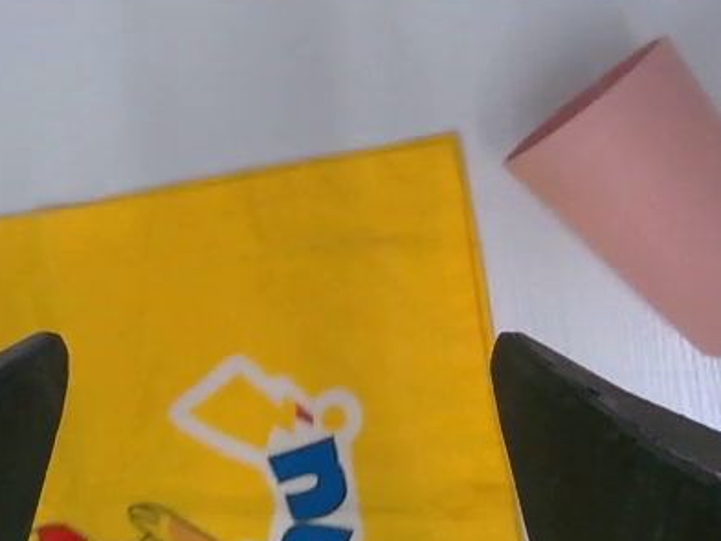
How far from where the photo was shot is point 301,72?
398mm

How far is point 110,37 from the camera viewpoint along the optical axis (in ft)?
1.37

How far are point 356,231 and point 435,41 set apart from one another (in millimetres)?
110

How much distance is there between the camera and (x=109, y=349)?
17.49 inches

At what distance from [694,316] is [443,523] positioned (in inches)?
7.08

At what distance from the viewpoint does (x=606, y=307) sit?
1.254 feet

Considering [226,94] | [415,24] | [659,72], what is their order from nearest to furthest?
[659,72] < [415,24] < [226,94]

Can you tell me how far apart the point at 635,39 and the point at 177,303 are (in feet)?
0.95

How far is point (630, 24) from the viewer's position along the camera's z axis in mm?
362

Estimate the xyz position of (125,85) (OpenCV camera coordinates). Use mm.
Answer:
(-142, -112, 421)

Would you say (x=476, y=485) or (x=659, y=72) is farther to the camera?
(x=476, y=485)

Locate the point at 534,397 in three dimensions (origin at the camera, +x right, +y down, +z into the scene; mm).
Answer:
(30, 22, 129)

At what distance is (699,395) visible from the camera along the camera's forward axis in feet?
1.24

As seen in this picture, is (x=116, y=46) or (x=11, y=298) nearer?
(x=116, y=46)

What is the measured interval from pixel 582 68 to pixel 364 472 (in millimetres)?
249

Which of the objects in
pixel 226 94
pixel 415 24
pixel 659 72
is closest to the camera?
pixel 659 72

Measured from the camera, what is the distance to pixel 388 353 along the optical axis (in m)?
0.41

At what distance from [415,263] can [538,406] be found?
27.3 centimetres

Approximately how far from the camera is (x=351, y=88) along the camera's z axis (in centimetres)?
39.3

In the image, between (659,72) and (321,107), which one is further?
(321,107)

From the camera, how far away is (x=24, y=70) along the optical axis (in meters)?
0.43

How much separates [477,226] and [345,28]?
130mm

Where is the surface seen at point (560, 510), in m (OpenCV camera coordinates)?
(0.031, 0.038, 0.117)
